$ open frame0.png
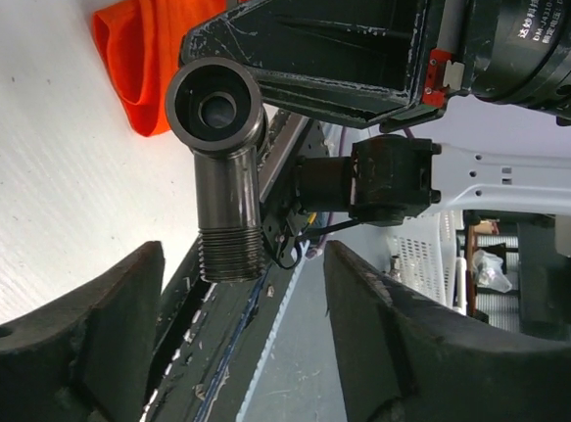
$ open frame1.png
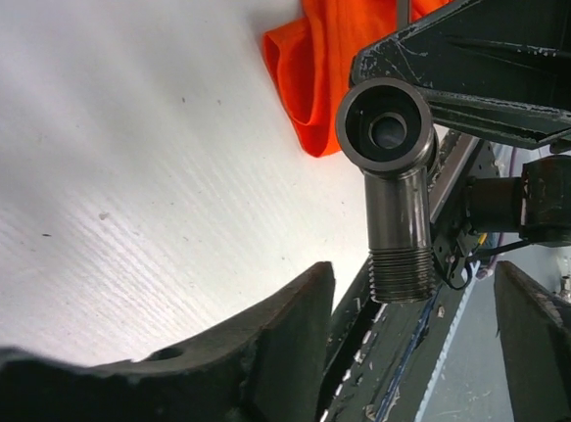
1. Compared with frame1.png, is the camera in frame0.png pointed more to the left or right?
right
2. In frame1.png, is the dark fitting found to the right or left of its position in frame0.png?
right
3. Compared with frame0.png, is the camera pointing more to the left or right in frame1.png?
left
